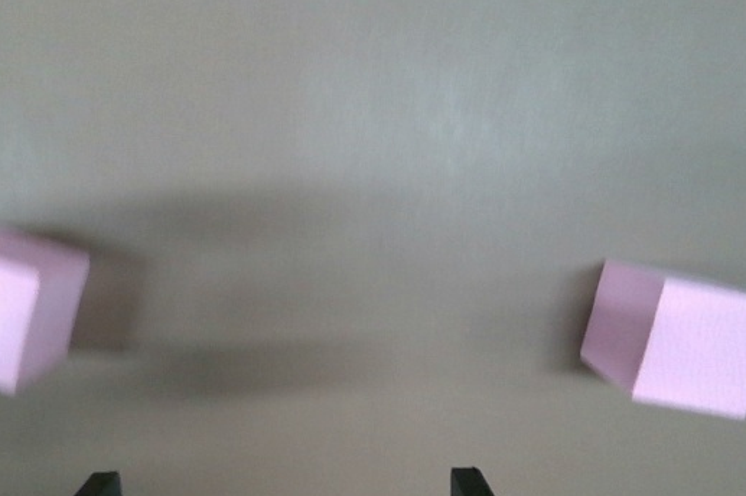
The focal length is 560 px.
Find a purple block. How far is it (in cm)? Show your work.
Position in the image: (683, 342)
Edges: (662, 404), (694, 278)
Size in the image = sqrt((694 - 662)^2 + (404 - 278)^2) = 130 px
Physical size: about 6.3 cm
Distance from the camera = focal length * physical size / size in the image = 560 * 6.3 / 130 = 27.1 cm
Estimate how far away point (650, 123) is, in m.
0.305
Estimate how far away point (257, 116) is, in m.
0.309
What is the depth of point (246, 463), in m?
0.346
